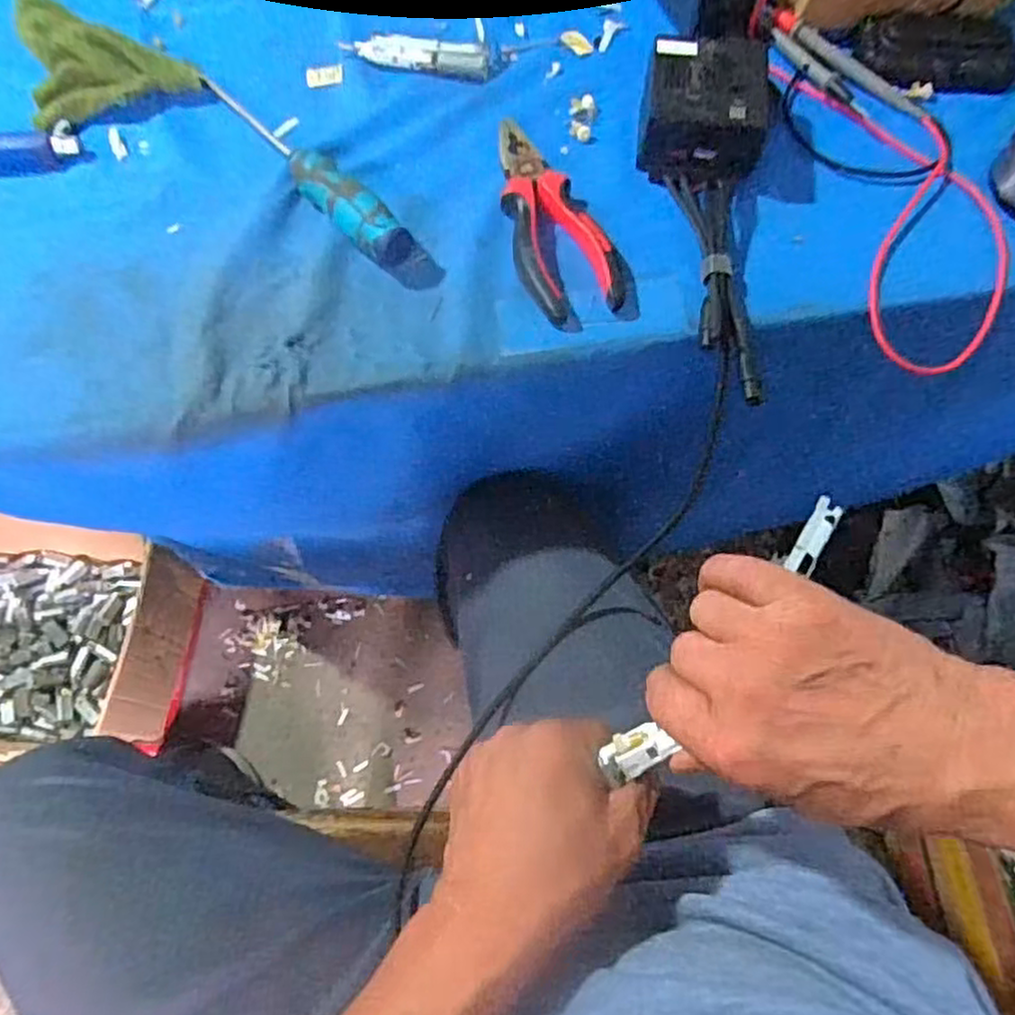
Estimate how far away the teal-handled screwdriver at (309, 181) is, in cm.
46.0
